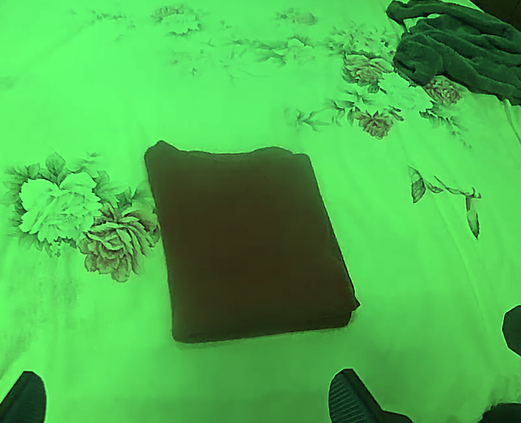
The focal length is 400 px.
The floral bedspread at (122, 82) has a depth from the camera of 0.810 m.
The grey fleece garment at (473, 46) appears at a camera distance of 0.990 m.
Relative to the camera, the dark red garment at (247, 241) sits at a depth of 0.510 m.
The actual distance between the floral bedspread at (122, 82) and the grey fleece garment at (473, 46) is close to 0.972 m.
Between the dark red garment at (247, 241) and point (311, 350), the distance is 0.160 m.
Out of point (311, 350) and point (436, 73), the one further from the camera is point (436, 73).
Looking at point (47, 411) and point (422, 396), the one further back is point (422, 396).
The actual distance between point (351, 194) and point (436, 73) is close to 0.573 m.
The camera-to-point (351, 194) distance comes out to 0.651 m.
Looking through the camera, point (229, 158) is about 0.598 m away.
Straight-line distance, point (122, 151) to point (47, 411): 0.430 m.
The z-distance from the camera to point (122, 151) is 0.638 m.
